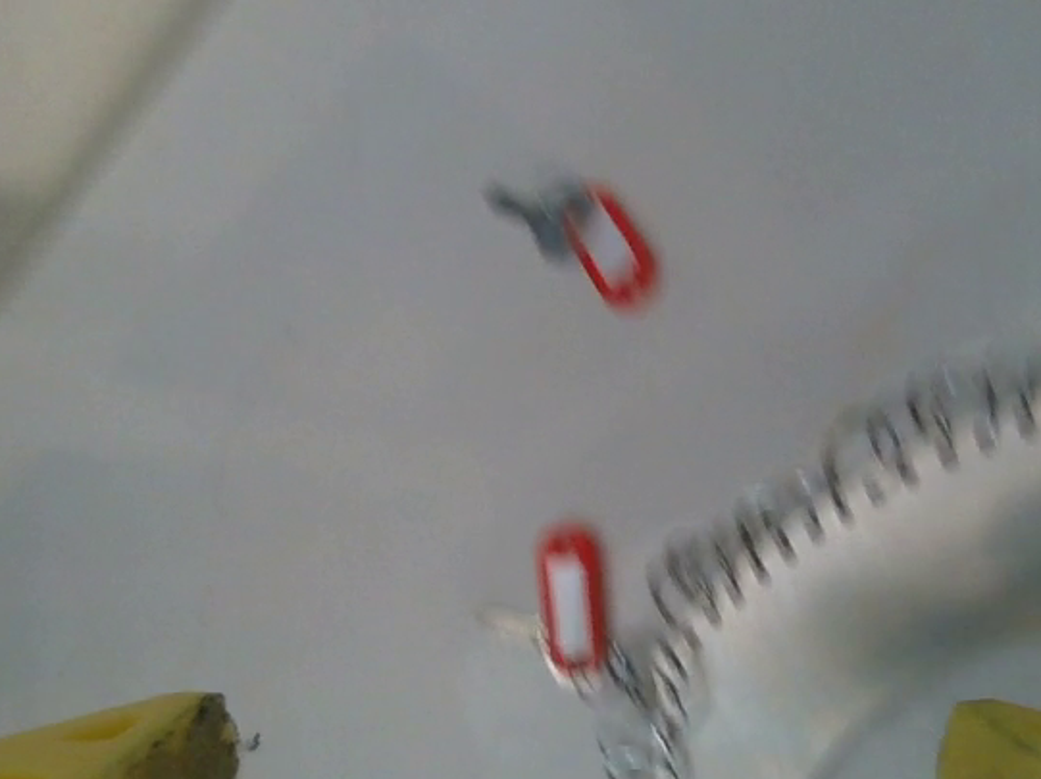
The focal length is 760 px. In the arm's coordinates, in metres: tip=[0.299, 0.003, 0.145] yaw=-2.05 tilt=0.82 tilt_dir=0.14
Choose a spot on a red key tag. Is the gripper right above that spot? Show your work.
Red key tag: pixel (610, 249)
Spot straight below the gripper: (842, 656)
Offset right in the picture ≈ -0.069 m
Offset up in the picture ≈ 0.133 m
Picture right, in the arm's axes = (cos(yaw), sin(yaw)) = (cos(-2.05), sin(-2.05)) = (-0.461, -0.887)
Picture up, in the arm's axes = (-sin(yaw), cos(yaw)) = (0.887, -0.461)
Move = offset right · picture right + offset up · picture up = -0.069 · (-0.461, -0.887) + 0.133 · (0.887, -0.461) = (0.150, 0.000) m
Target = tip + move = (0.299, 0.003) + (0.150, 0.000) = (0.449, 0.003) m
Length of the move = √(0.150² + 0.000²) = 0.150 m
Lined up (within 0.02 m)? 0.150 ≥ 0.02, so no
